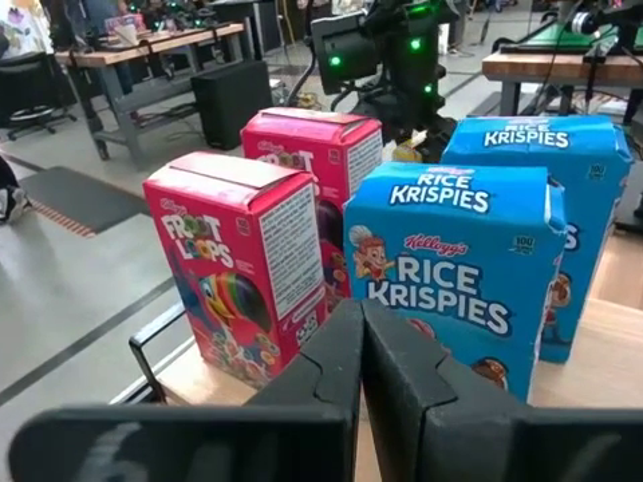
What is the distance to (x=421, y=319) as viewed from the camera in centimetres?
18.1

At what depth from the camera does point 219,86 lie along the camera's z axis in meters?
3.06

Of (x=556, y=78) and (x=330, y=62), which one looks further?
(x=556, y=78)

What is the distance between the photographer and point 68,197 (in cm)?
290.3

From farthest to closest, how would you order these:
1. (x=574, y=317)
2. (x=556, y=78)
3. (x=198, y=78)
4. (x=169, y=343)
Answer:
(x=198, y=78)
(x=556, y=78)
(x=169, y=343)
(x=574, y=317)

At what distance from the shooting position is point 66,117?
4.55m

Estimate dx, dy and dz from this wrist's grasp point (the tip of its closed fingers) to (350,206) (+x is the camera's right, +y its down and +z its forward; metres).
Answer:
(0.000, -0.034, 0.064)

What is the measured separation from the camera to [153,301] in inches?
73.56

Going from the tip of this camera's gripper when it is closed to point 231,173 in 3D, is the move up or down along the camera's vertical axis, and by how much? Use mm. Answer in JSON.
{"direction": "up", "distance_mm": 50}

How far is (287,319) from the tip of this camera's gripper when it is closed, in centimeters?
10.0

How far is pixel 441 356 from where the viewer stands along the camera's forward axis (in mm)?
73

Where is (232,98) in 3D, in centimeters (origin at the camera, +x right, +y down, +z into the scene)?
(-64.7, -103.6, 316.2)

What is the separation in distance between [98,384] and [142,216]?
1262 mm

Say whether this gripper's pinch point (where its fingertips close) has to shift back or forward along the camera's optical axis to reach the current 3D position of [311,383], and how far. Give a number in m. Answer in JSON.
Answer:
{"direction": "back", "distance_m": 0.046}

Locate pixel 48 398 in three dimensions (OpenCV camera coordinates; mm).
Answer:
(-937, 541, 1478)

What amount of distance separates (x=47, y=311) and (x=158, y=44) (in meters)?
2.06

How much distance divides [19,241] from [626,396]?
2913 millimetres

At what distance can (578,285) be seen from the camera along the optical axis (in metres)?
0.21

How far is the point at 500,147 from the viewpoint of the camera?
7.84 inches

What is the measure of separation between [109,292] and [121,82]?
6.503 feet

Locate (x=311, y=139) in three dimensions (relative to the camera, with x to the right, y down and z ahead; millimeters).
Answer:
(-5, -53, 230)

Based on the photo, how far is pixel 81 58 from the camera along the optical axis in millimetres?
2966

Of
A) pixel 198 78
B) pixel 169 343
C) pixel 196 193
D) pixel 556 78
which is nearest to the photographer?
pixel 196 193

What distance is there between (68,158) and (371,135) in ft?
13.09

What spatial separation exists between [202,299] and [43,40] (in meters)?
5.24

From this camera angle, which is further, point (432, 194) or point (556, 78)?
point (556, 78)

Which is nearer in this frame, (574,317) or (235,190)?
(235,190)
